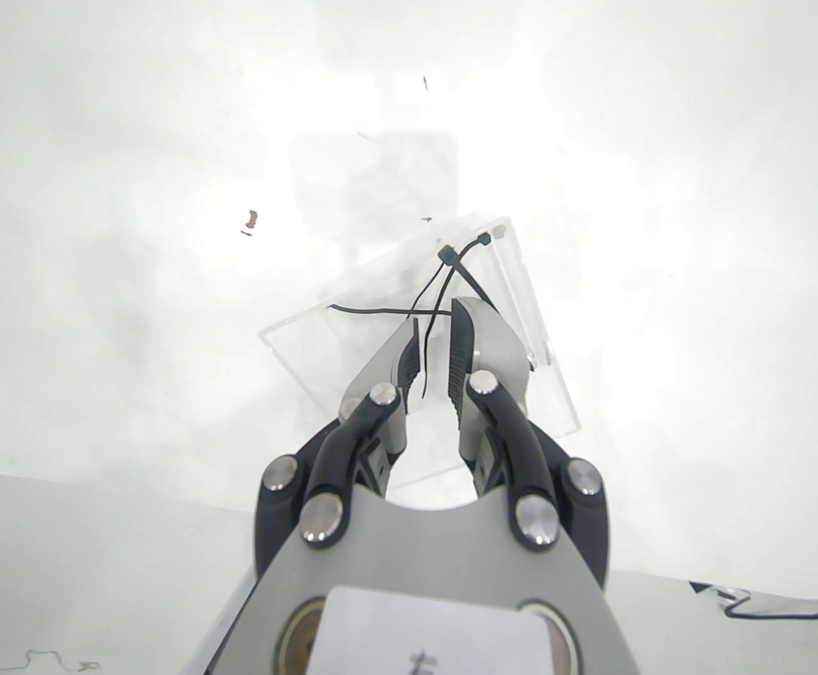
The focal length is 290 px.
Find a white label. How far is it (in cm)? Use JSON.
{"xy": [367, 631], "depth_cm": 4.3}
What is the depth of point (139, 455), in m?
0.187
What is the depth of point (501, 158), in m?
0.115
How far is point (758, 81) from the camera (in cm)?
10.3
